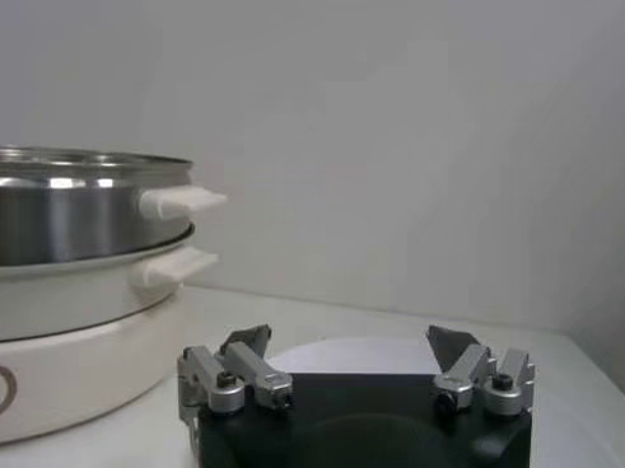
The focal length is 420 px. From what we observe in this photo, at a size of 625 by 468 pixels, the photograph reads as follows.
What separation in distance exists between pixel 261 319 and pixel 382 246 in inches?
8.27

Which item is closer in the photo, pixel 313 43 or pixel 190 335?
pixel 190 335

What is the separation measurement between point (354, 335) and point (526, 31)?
0.464m

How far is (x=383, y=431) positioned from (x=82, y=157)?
1.744ft

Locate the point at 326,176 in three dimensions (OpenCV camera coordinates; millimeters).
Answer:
(22, -88, 636)

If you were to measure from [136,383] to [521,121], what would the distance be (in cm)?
55.9

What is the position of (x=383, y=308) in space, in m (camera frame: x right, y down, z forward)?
(0.112, 0.117, 0.651)

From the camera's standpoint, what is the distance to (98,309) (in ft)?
1.121

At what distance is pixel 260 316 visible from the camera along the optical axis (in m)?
0.607

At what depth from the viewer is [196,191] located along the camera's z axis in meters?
0.400

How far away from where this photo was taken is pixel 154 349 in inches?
15.61

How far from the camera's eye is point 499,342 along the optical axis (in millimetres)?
563

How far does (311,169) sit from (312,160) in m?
0.014

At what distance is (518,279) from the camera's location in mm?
600

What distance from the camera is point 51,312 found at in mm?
319

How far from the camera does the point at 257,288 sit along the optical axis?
2.265ft

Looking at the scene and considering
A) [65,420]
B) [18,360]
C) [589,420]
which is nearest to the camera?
[18,360]

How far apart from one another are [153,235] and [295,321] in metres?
0.285

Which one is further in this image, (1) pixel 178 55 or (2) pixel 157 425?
(1) pixel 178 55

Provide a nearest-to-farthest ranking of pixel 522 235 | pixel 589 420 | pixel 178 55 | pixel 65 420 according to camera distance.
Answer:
pixel 65 420, pixel 589 420, pixel 522 235, pixel 178 55

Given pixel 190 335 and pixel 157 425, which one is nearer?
pixel 157 425

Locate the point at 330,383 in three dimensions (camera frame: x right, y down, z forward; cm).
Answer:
(0.7, 5.9, 16.3)

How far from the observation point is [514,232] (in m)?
0.588
